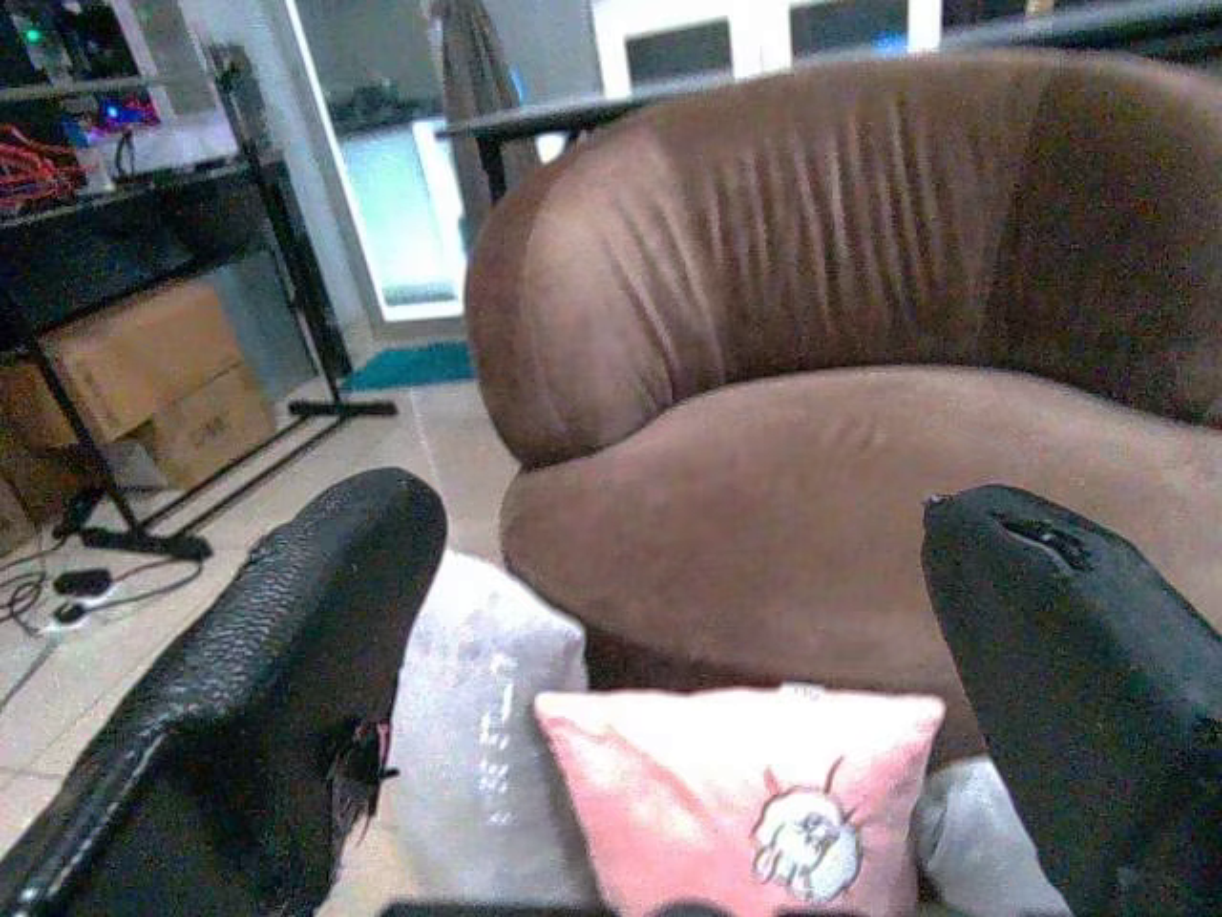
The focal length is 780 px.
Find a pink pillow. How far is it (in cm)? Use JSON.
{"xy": [753, 801], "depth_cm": 53.9}
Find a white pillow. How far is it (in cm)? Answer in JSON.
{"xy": [480, 726], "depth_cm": 64.9}
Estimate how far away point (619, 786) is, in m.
0.57
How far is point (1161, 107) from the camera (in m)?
0.80
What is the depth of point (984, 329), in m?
0.94
